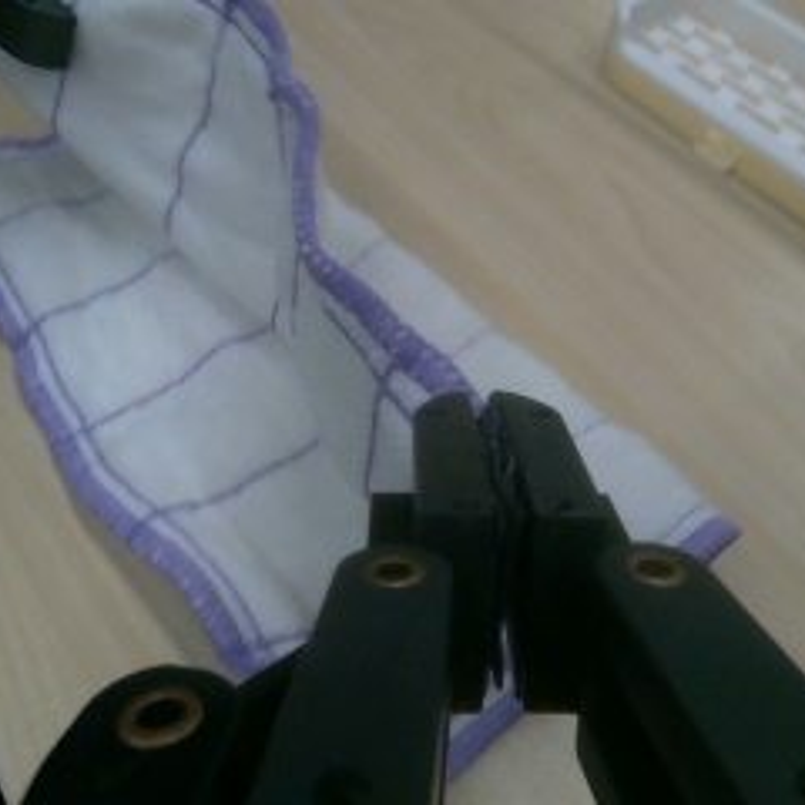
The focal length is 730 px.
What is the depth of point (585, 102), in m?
0.307
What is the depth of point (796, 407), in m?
0.224
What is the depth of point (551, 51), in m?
0.327
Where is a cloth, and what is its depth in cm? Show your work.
Location: (236, 337)
Edges: (109, 521), (407, 255)
Size in pixels = √((407 − 109)² + (521 − 255)²) = 399 px
Actual size ≈ 12.8 cm
Depth = focal length × actual size ÷ size in pixels = 730 × 12.8 ÷ 399 = 23.4 cm
